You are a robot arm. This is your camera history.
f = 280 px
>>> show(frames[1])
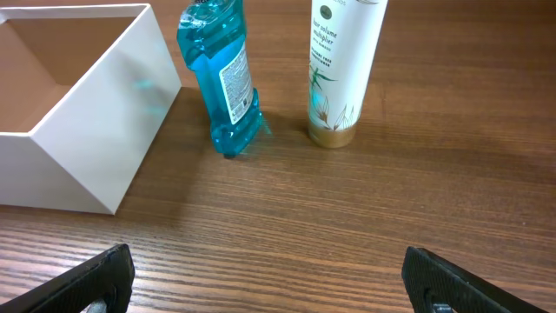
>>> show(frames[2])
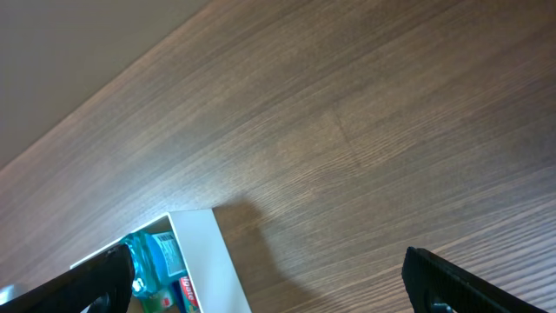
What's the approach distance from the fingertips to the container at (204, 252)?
Roughly 21.7 centimetres
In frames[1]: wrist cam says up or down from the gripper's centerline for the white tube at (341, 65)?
Up
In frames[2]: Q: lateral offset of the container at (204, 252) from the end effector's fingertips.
9.6 centimetres to the left
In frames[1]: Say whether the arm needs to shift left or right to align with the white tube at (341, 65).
Right
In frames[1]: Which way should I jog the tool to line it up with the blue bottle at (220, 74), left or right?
Left
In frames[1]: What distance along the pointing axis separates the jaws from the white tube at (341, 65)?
Roughly 14.6 centimetres
